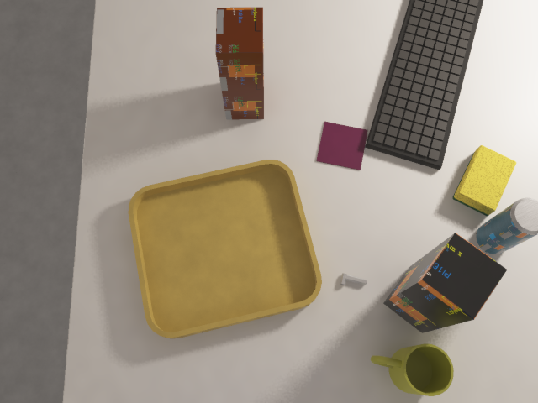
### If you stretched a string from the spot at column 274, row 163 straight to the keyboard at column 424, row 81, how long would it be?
I get 12 inches.

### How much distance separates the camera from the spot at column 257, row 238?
I'd say 33 inches.

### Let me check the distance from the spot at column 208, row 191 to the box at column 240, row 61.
Straight line: 9 inches.

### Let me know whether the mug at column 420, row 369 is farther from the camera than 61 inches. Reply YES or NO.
NO

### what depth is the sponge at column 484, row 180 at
It's about 33 inches away.

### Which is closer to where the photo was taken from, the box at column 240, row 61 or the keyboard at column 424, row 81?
The closer one is the box.

